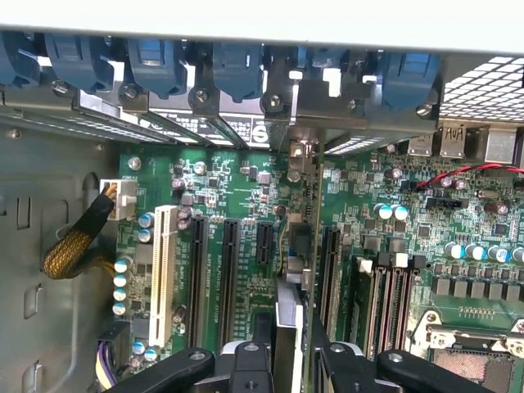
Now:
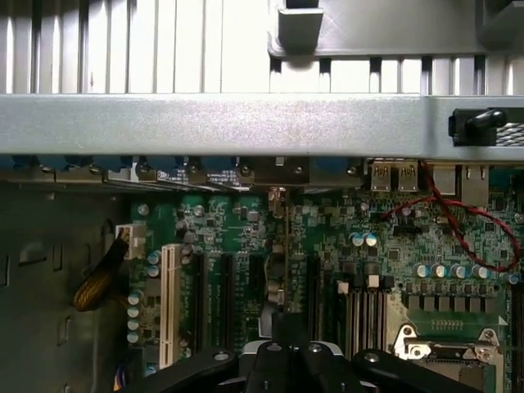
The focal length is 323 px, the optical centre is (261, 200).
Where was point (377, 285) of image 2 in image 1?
[405, 265]
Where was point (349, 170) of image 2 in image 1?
[420, 110]
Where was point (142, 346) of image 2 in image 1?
[130, 319]
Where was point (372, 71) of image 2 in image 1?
hidden
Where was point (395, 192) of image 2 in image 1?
[433, 159]
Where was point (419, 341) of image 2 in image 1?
[444, 329]
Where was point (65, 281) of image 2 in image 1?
[34, 242]
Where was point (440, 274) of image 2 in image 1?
[477, 256]
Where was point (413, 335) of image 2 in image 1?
[438, 322]
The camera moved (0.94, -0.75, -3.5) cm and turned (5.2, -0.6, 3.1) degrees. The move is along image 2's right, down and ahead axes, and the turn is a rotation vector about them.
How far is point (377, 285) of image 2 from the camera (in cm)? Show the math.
In image 1: (405, 265)
Lens distortion: small
Without the rotation = (405, 265) rotated by (-5.2, 0.6, -3.1) degrees = (416, 288)
Shift in x = 416 - 377 = 39 px
Pixels from centre = 416 - 261 = 155 px
Depth = (focal length · move right - pixels from centre · move ahead) / shift = (323 · 0.94 - 155 · (-3.5)) / 39 = (303.62 - (-542.5)) / 39 = 846.12 / 39 = 21.7 cm
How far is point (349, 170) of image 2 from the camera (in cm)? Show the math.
In image 1: (420, 110)
Lens distortion: small
Without the rotation = (420, 110) rotated by (-5.2, 0.6, -3.1) degrees = (416, 132)
Shift in x = 416 - 349 = 67 px
Pixels from centre = 416 - 261 = 155 px
Depth = (focal length · move right - pixels from centre · move ahead) / shift = (323 · 0.94 - 155 · (-3.5)) / 67 = (303.62 - (-542.5)) / 67 = 846.12 / 67 = 12.6 cm
